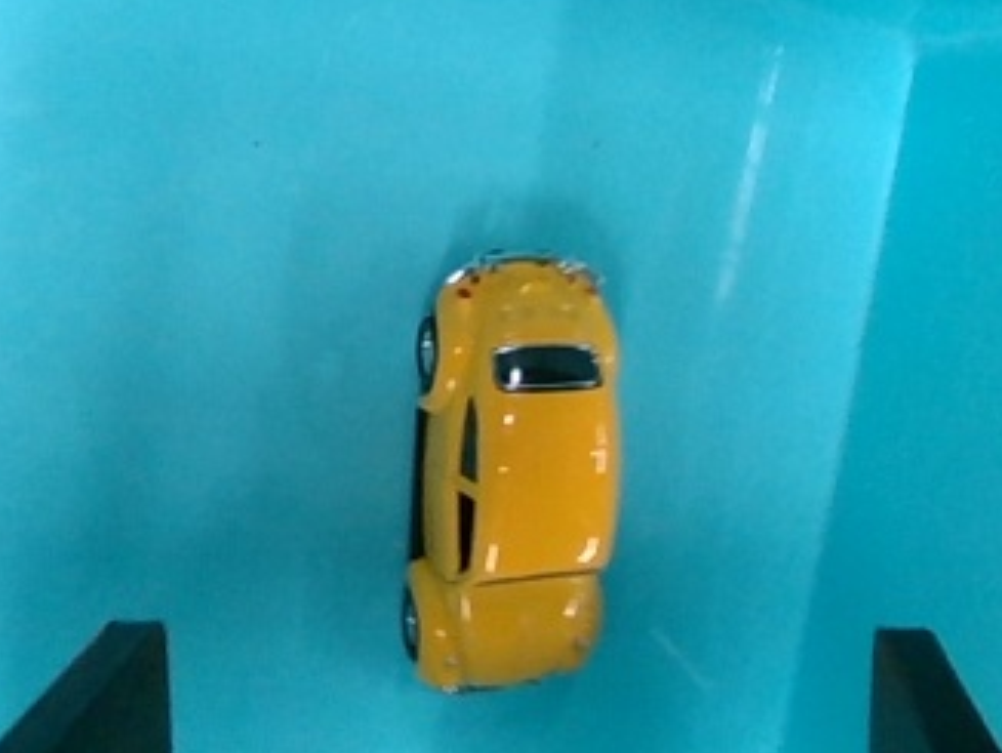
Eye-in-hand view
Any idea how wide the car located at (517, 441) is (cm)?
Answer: 4.5cm
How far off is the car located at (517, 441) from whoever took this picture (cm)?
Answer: 24.4cm
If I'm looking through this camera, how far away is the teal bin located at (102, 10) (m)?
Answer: 0.238m
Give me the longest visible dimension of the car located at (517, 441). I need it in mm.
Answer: 93mm
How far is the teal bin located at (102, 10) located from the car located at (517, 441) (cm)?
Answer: 12.0cm
